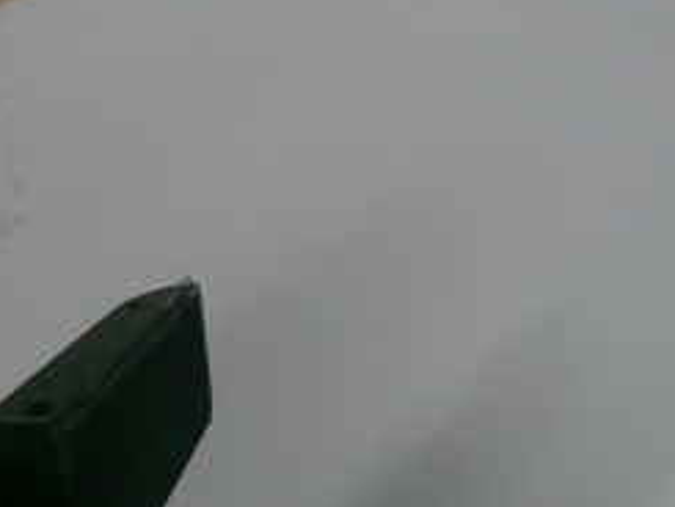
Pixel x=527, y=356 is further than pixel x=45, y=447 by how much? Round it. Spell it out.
ten centimetres

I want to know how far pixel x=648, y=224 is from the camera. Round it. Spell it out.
eighteen centimetres

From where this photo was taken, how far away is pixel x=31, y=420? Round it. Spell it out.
six centimetres

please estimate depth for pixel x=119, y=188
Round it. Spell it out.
twenty-four centimetres

